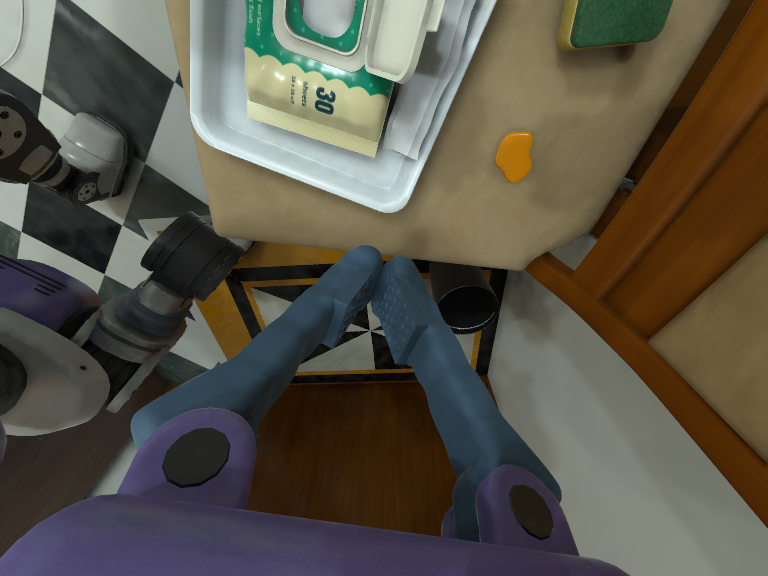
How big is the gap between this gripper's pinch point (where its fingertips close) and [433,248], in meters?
0.239

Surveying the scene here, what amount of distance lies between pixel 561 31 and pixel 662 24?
6.7 centimetres

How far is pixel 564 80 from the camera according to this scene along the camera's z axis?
263mm

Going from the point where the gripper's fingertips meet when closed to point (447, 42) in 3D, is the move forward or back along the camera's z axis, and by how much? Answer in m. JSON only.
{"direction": "forward", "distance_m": 0.094}

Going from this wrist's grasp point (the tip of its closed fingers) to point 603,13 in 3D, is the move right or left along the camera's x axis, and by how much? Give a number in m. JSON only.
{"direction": "right", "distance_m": 0.163}

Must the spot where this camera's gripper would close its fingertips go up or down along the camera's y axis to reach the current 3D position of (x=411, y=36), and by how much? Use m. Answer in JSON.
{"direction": "up", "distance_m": 0.154}

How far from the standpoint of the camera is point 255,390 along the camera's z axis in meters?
0.064

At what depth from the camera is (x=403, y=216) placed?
339mm

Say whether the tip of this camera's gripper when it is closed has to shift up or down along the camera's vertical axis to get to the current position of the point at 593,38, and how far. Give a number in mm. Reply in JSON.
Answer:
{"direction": "up", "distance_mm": 183}

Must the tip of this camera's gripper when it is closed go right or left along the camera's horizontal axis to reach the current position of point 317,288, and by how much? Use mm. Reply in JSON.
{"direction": "left", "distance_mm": 19}

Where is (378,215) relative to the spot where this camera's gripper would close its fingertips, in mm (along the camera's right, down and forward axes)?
(-3, -78, 203)

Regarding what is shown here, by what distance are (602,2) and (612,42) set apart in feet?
0.091

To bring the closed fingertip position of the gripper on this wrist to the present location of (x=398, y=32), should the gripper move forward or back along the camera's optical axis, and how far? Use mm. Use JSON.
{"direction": "forward", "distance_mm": 61}

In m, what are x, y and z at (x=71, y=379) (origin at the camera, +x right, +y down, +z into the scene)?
(-0.465, 0.136, 0.436)

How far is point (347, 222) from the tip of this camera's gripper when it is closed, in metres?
0.225

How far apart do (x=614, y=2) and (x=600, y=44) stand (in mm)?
23

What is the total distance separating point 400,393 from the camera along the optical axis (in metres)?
1.142

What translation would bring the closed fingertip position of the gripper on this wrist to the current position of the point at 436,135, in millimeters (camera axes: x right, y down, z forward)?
(52, -136, 136)

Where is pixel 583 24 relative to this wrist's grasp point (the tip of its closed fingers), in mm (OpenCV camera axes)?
(151, -190, 82)

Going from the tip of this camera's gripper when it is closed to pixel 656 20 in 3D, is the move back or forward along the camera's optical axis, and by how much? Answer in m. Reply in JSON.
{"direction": "forward", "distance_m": 0.080}
